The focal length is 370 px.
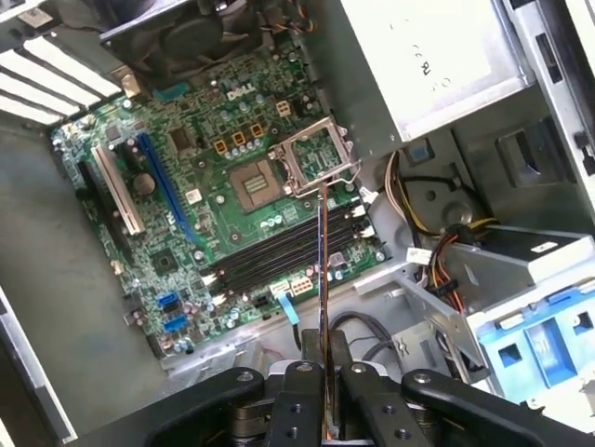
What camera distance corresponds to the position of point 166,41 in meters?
0.231

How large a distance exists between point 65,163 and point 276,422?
1.152 ft

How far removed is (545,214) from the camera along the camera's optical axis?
0.823 ft

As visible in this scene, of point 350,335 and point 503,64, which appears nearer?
point 503,64

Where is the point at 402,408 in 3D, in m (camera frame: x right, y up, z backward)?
(0.026, -0.044, -0.090)

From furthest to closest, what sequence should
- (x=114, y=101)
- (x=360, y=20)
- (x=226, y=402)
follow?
(x=114, y=101) → (x=360, y=20) → (x=226, y=402)

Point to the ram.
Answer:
(323, 262)

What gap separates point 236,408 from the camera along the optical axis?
100 millimetres

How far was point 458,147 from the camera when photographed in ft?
1.180

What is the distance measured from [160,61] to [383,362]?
330 millimetres

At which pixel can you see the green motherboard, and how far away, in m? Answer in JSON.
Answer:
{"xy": [178, 242], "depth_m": 0.349}

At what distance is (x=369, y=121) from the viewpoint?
24.8cm

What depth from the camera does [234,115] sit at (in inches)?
13.44

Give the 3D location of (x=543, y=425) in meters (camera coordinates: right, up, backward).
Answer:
(0.056, -0.045, -0.083)

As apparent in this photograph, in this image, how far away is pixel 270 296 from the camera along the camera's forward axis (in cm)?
35.2

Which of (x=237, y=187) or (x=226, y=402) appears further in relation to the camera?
(x=237, y=187)

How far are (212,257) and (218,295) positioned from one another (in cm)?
3.8

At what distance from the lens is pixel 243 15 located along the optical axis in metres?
0.240

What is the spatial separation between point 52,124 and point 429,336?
0.391m
